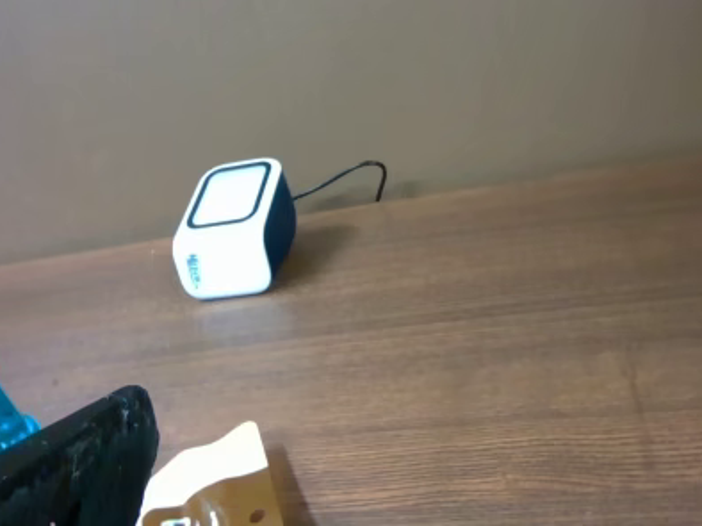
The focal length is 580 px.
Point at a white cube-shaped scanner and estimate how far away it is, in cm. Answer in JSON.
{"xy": [232, 243], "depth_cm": 50.1}
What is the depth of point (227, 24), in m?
0.58
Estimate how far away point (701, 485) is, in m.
0.27
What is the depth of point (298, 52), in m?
0.59
